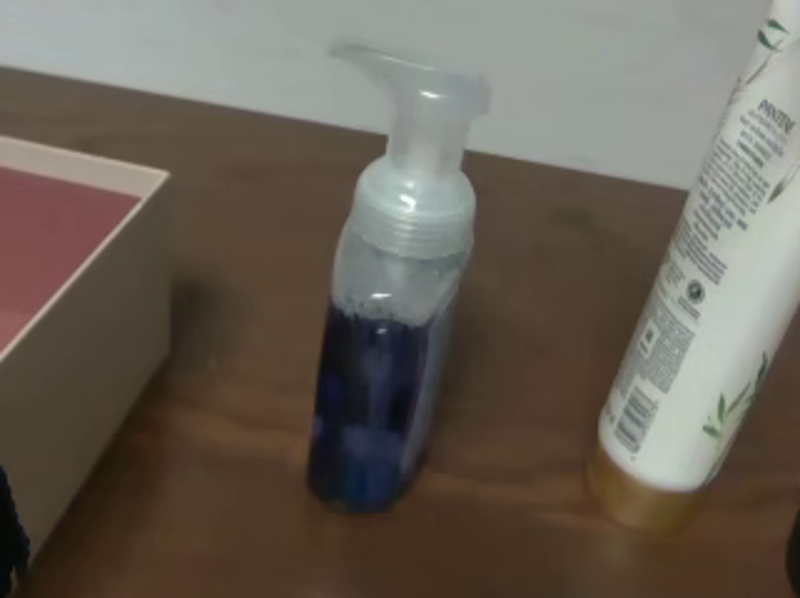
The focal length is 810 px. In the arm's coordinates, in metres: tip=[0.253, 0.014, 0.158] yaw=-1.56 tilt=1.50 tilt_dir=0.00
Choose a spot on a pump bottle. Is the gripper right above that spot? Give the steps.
Pump bottle: pixel (395, 345)
Going straight down, the gripper lands: below the picture
Error right in the picture ≈ 0.009 m
Error up in the picture ≈ 0.155 m
Picture right, in the arm's axes = (cos(yaw), sin(yaw)) = (cos(-1.56), sin(-1.56)) = (0.011, -1.000)
Picture up, in the arm's axes = (-sin(yaw), cos(yaw)) = (1.000, 0.011)
Move = error right * picture right + error up * picture up = 0.009 * (0.011, -1.000) + 0.155 * (1.000, 0.011) = (0.155, -0.007) m
Goal = tip + move = (0.253, 0.014) + (0.155, -0.007) = (0.408, 0.007) m
Distance to move = sqrt(0.155^2 + (-0.007)^2) = 0.155 m
Lined up (within 0.02 m)? 0.155 >= 0.02, so no
